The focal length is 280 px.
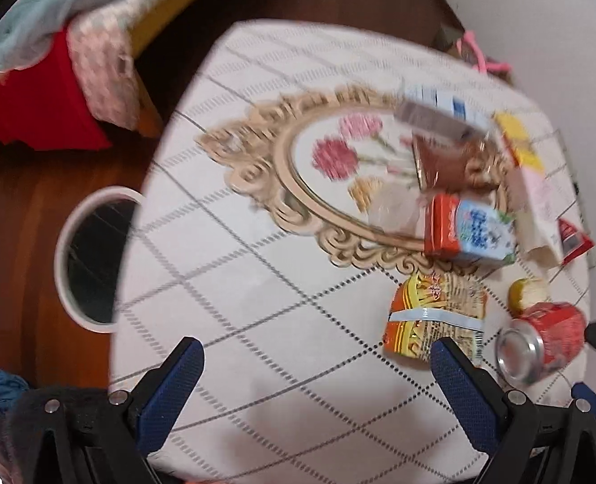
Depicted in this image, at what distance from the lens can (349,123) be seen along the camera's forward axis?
258 mm

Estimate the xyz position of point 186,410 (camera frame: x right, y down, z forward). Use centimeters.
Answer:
(-9.3, 13.3, 17.9)

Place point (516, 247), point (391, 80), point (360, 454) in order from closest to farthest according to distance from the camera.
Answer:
1. point (360, 454)
2. point (516, 247)
3. point (391, 80)

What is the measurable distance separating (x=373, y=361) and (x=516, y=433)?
0.515 feet

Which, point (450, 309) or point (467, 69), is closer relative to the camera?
point (450, 309)

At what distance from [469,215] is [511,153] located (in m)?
0.168

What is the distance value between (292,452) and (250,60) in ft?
1.355

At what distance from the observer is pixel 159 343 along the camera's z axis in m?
0.193

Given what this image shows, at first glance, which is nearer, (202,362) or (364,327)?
(202,362)

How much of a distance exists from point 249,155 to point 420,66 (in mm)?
274

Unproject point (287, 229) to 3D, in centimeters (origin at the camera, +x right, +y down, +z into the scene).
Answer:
(-0.8, -1.0, 22.4)

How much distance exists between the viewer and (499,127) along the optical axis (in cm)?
27.0

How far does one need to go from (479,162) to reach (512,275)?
12.1 centimetres

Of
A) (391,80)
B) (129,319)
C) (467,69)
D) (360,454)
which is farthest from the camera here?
(467,69)

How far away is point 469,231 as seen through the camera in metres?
0.193

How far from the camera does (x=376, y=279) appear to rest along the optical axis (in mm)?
213

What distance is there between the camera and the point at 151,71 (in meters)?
0.864

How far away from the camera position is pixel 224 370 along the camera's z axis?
0.190 m

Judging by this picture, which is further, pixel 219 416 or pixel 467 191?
pixel 467 191

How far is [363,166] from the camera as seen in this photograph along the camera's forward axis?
0.243m

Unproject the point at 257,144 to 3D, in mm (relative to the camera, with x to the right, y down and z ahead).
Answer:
(-39, -93, 247)

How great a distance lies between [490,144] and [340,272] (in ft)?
0.818

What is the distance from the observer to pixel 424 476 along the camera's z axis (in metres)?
0.160
